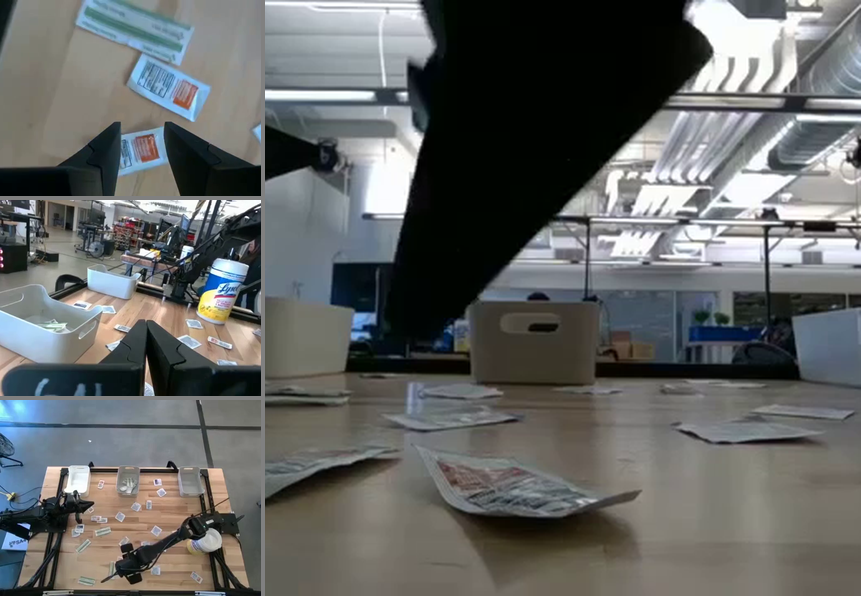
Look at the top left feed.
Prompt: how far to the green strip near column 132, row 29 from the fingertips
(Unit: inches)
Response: 3.1

